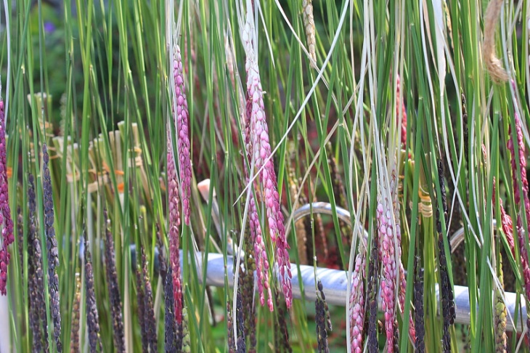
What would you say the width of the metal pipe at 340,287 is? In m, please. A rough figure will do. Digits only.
0.03
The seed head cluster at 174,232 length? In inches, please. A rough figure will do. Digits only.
6
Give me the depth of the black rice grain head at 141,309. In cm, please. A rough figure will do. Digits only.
94
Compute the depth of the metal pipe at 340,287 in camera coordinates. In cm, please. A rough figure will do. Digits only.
90
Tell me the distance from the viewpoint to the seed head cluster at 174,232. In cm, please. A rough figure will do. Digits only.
77
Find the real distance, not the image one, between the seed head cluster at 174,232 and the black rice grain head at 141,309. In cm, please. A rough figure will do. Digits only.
20
